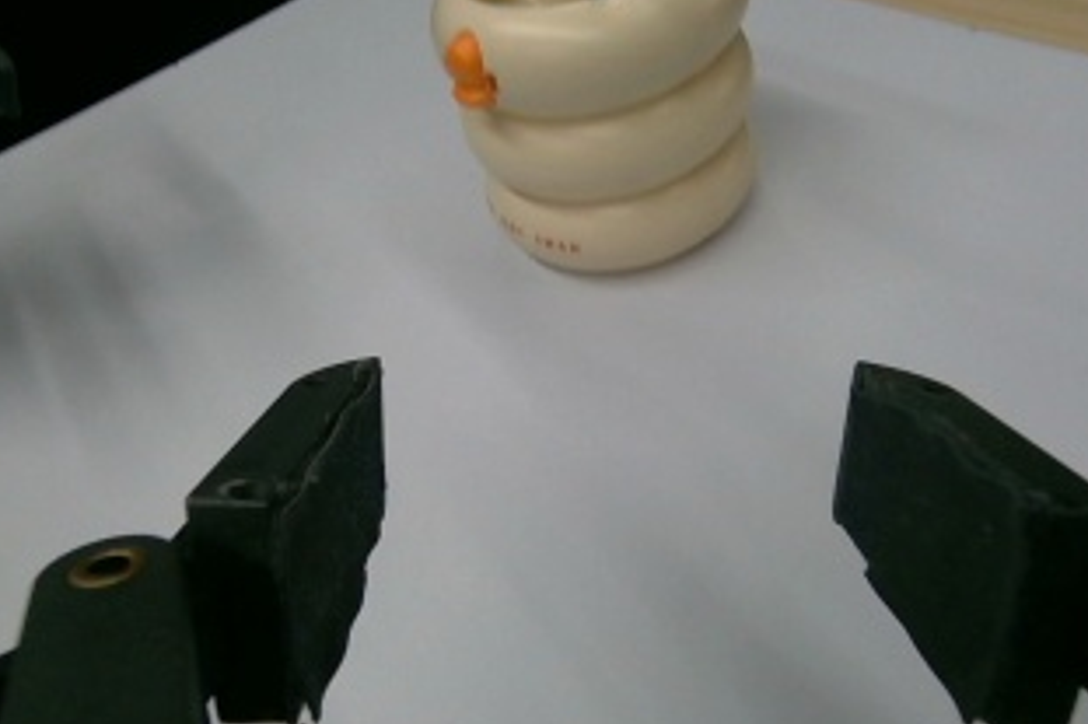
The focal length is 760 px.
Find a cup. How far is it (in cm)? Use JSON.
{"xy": [603, 82], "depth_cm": 21.5}
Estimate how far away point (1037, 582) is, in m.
0.067
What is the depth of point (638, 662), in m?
0.188
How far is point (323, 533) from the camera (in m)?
0.077
